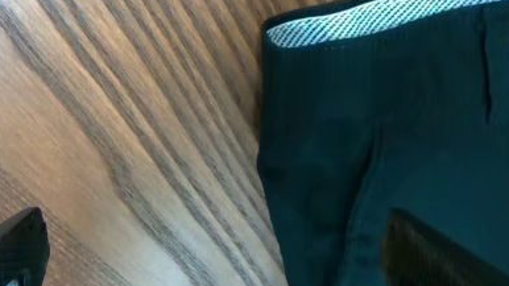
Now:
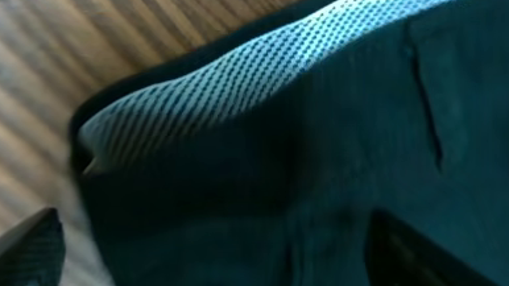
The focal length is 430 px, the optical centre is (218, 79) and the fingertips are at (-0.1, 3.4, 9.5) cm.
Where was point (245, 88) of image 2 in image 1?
[365, 31]
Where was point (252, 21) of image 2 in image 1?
out of view
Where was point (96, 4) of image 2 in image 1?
out of view
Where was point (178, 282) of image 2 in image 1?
[292, 152]
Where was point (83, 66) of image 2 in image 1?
out of view
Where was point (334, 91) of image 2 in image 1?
[422, 43]
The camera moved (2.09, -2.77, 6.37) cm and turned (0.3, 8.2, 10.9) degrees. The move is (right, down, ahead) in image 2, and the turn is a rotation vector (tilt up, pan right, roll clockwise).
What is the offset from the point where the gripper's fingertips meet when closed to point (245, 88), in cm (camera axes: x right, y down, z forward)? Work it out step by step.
Match in image 1: (365, 31)
Lens distortion: small
Without the rotation = (365, 31) rotated by (-0.3, -8.2, -10.9) degrees = (288, 15)
Parallax in y = 15 - 88 = -73 px
Pixels from centre = 15 - 79 = -64 px
Depth = (focal length * move down - pixels from centre * move ahead) / parallax = (430 * (-2.77) - (-64) * 6.37) / (-73) = (-1191.1 - (-407.68)) / (-73) = -783.42 / (-73) = 10.7 cm
Right of the camera = (x - centre x) * depth / focal length = (245 - 218) * 10.7 / 430 = 0.7 cm
Down from the camera = (y - centre y) * depth / focal length = (88 - 79) * 10.7 / 430 = 0.2 cm
From the fingertips = (right, down, depth) - fingertips = (0.7, 0.2, 10.7) - (-0.1, 3.4, 9.5) = (0.8, -3.2, 1.2) cm
Would closing now pinch that exact spot? no
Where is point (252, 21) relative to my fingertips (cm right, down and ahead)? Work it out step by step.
Match in image 1: out of view, so can't triangulate
Depth by eye: about 10.3 cm
Right of the camera = (x - centre x) * depth / focal length = (252 - 218) * 10.3 / 430 = 0.8 cm
Down from the camera = (y - centre y) * depth / focal length = (21 - 79) * 10.3 / 430 = -1.4 cm
From the fingertips = (right, down, depth) - fingertips = (0.8, -1.4, 10.3) - (-0.1, 3.4, 9.5) = (0.9, -4.8, 0.8) cm
Would closing now pinch that exact spot? no
